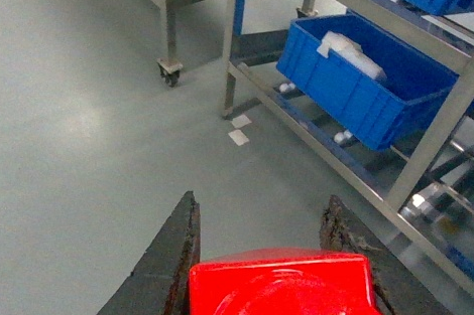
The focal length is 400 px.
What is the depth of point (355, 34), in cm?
136.0
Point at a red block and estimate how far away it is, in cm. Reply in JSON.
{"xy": [273, 297], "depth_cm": 6.7}
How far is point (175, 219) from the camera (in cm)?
8.2
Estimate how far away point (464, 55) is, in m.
0.667
